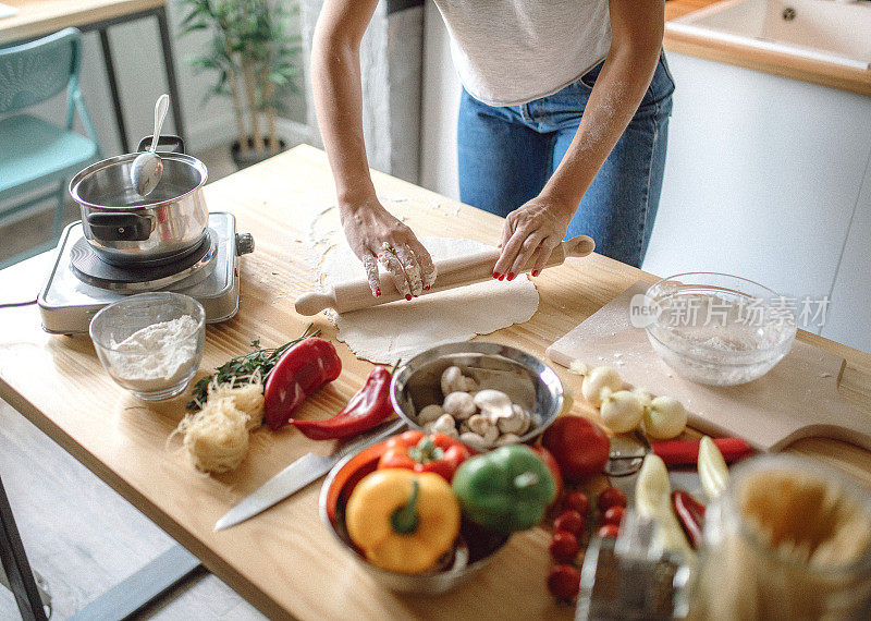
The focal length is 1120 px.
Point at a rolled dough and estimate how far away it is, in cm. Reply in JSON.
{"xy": [428, 309], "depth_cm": 157.7}
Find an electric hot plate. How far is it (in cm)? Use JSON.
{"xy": [114, 283], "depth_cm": 147.5}
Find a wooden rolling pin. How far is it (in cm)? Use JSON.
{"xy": [442, 281], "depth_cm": 155.8}
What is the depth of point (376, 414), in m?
1.318
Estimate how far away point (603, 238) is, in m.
1.831
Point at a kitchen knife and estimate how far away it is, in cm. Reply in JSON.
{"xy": [299, 477], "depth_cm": 126.7}
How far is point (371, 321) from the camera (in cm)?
153.9
